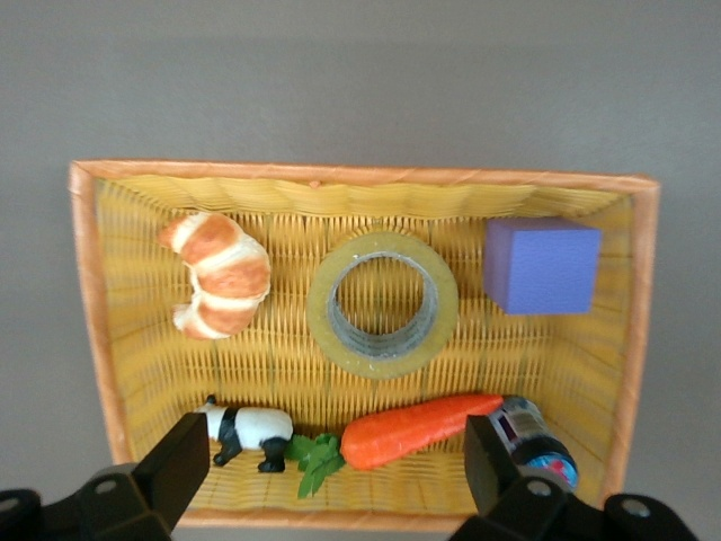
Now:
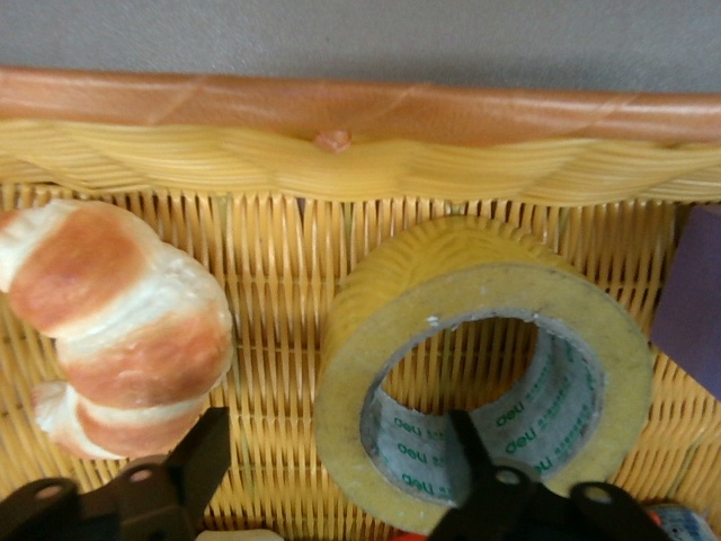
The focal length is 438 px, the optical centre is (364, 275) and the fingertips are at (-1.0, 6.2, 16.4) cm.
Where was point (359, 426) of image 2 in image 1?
[327, 310]
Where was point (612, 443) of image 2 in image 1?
[445, 322]
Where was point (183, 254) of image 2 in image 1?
[251, 237]
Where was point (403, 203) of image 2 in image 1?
[352, 218]
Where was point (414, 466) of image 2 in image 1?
[356, 344]
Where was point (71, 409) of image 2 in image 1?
[194, 309]
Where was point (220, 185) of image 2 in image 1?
[268, 208]
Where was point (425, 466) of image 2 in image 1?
[362, 346]
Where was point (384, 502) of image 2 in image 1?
[340, 354]
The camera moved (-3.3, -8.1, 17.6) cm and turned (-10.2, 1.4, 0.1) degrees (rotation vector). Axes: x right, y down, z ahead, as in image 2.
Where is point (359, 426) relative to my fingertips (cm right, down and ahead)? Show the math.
Same point in image 1: (327, 310)
Lens distortion: small
With the camera's turn undone = (327, 310) rotated by (10.2, -1.4, -0.1) degrees = (316, 232)
Shift in y = 232 - 426 = -194 px
Pixels from centre = 232 - 275 = -43 px
Depth = (focal length * move down - pixels from centre * move ahead) / shift = (438 * (-8.1) - (-43) * 17.6) / (-194) = (-3547.8 - (-756.8)) / (-194) = -2791 / (-194) = 14.4 cm
Right of the camera = (x - centre x) * depth / focal length = (359 - 364) * 14.4 / 438 = -0.2 cm
Down from the camera = (y - centre y) * depth / focal length = (426 - 275) * 14.4 / 438 = 5.0 cm
Offset = (right, down, depth) - fingertips = (-0.2, 5.0, 14.4) - (-1.0, 6.2, 16.4) = (0.8, -1.2, -2.0) cm
If I closed now, would that point be between the fingertips? maybe
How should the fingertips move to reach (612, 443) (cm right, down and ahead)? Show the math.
Same point in image 1: (445, 322)
Lens distortion: small
With the camera's turn undone = (445, 322) rotated by (10.2, -1.4, -0.1) degrees = (434, 244)
Shift in y = 244 - 443 = -199 px
Pixels from centre = 244 - 275 = -31 px
Depth = (focal length * move down - pixels from centre * move ahead) / shift = (438 * (-8.1) - (-31) * 17.6) / (-199) = (-3547.8 - (-545.6)) / (-199) = -3002.2 / (-199) = 15.1 cm
Right of the camera ≈ 8.7 cm
Down from the camera ≈ 5.9 cm
Offset = (right, down, depth) - fingertips = (8.7, 5.9, 15.1) - (-1.0, 6.2, 16.4) = (9.7, -0.3, -1.3) cm
If I closed now, would that point be between the fingertips? no
